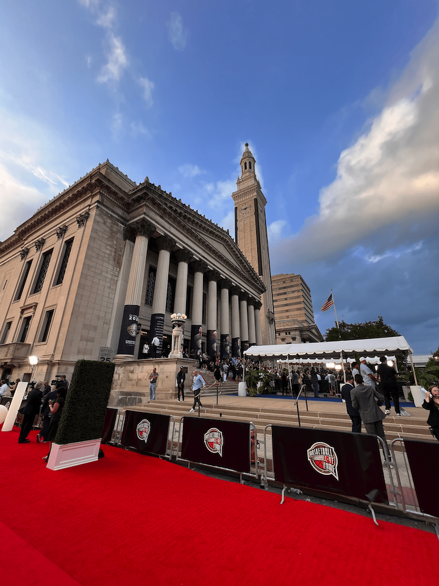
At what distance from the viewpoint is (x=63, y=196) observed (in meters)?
24.8

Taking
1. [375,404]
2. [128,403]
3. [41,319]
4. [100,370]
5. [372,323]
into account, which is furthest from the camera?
[372,323]

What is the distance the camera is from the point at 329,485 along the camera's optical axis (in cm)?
440

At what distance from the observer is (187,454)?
6164 millimetres

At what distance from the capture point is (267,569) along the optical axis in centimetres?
280

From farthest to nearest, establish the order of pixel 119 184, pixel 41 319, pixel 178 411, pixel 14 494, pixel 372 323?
pixel 372 323 > pixel 119 184 > pixel 41 319 > pixel 178 411 > pixel 14 494

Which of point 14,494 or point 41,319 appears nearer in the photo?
point 14,494

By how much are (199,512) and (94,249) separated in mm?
21008

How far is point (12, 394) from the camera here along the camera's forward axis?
53.2 feet

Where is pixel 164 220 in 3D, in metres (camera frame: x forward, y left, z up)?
(25.47, 5.77, 7.62)

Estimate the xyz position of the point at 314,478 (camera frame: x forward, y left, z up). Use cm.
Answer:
(453, -178, -346)

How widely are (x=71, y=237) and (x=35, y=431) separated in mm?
17885

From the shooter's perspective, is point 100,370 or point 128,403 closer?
point 100,370

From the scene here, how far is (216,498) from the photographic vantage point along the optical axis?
455cm

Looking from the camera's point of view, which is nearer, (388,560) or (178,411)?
(388,560)

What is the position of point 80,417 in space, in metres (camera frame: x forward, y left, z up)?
(6.47, 3.69, -3.30)

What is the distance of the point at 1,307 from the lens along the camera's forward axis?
1069 inches

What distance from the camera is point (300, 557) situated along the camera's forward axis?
2996 mm

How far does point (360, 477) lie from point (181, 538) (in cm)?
308

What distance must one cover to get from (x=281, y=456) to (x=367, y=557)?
1.95 meters

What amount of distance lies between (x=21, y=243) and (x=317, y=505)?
37.7 meters

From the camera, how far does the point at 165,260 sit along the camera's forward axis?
24359 mm

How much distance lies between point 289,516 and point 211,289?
27700 millimetres
